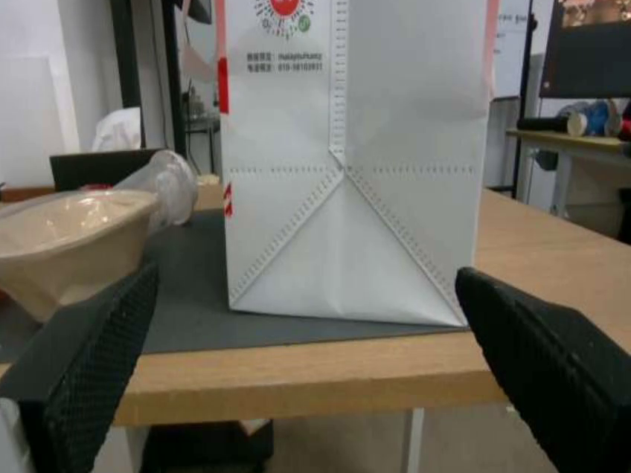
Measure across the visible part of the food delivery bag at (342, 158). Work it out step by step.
Real size ≈ 18.1 cm
Opposite edges: (222, 158), (484, 158)
Apparent size = 484 - 222 = 262 px
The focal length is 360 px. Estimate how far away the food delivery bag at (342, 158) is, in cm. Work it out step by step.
Depth = focal length × real size / apparent size = 360 × 18.1 / 262 = 24.9 cm
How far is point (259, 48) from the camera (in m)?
0.25
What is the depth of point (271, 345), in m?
0.27
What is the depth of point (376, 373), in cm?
22.9
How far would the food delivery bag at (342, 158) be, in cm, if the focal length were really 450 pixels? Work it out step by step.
Depth = focal length × real size / apparent size = 450 × 18.1 / 262 = 31.1 cm
